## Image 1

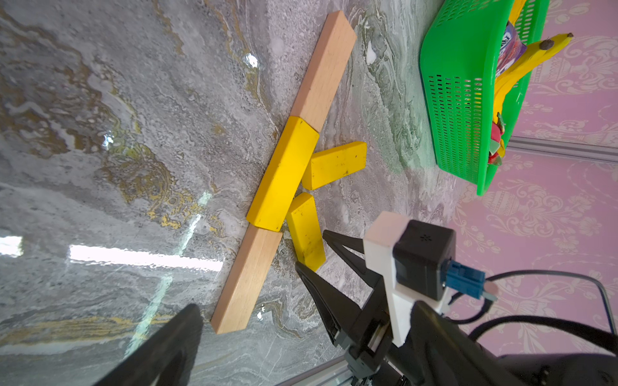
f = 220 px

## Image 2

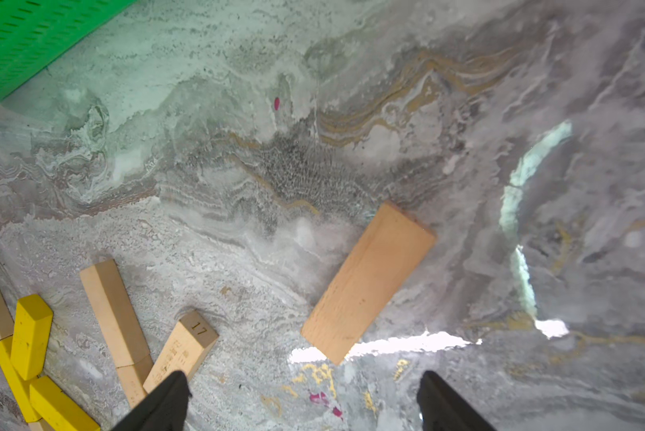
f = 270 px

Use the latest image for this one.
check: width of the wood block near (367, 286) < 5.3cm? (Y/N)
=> Y.
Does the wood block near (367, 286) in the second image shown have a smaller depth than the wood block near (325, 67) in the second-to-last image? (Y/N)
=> Y.
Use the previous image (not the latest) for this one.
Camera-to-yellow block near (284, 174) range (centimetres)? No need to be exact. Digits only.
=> 18
